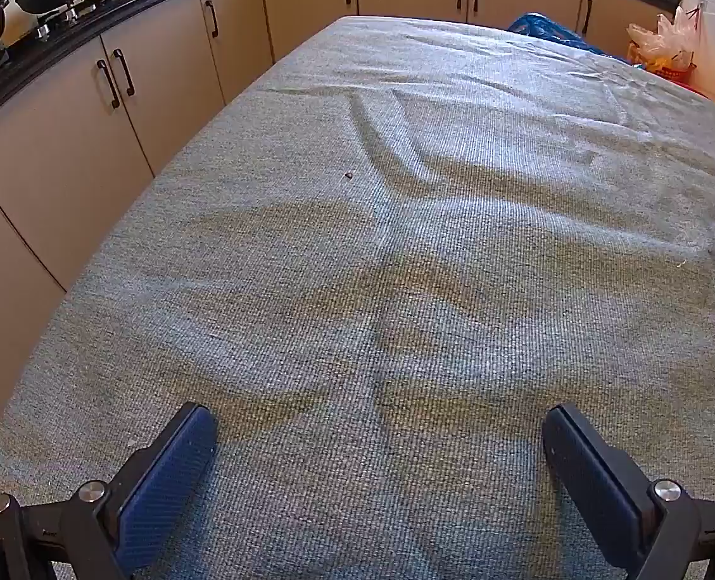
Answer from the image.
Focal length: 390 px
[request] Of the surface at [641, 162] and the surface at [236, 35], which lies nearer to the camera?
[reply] The surface at [641, 162]
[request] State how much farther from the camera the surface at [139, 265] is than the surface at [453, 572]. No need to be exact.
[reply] Around 7 cm
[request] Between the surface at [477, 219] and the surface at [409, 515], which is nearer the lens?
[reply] The surface at [409, 515]
